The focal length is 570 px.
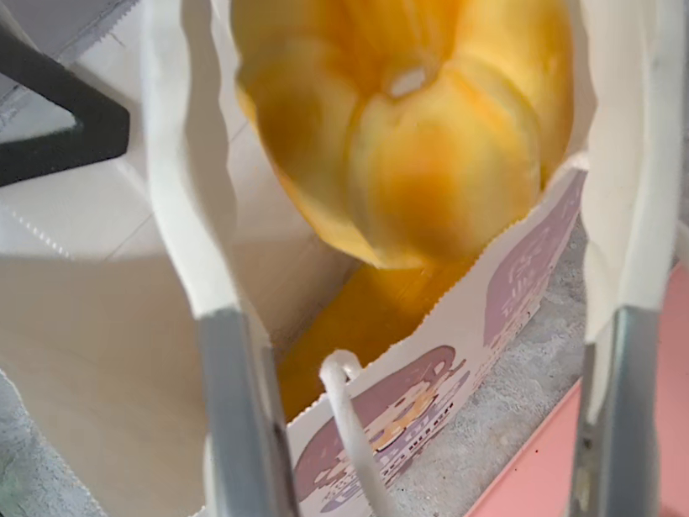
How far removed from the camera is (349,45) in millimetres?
129

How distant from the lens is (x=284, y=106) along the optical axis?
0.127 metres

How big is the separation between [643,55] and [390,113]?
5.3 cm

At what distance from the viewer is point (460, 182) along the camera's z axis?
115 millimetres

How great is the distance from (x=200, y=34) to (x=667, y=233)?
0.074 m

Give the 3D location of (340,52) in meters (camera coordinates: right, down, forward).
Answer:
(0.001, -0.039, 0.128)

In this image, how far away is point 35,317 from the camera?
222 mm

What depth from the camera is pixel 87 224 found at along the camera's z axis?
0.234m

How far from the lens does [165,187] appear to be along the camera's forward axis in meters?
0.085

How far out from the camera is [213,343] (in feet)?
0.243

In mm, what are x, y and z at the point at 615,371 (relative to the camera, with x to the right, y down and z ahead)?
(33, 13, 64)

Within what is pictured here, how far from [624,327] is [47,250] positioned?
212 mm

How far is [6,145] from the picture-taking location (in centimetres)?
20.0

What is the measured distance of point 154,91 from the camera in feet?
0.303

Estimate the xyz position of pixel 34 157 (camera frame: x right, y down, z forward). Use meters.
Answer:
(-0.093, -0.027, 0.203)
